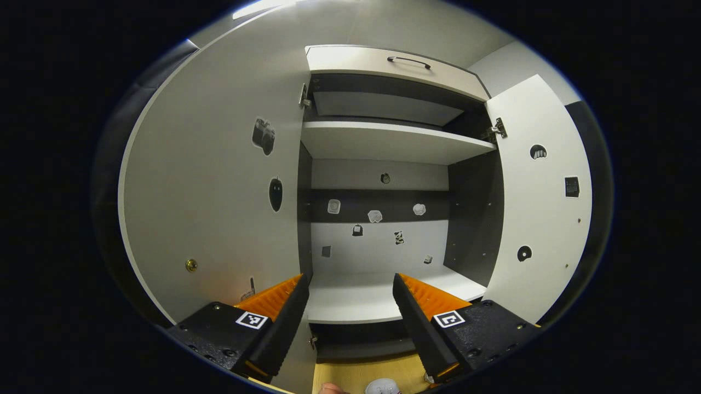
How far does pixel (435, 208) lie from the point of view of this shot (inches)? 22.4 in
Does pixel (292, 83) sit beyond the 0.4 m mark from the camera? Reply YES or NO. NO
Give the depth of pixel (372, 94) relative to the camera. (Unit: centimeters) 40.9 cm
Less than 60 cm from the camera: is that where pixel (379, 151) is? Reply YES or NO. YES
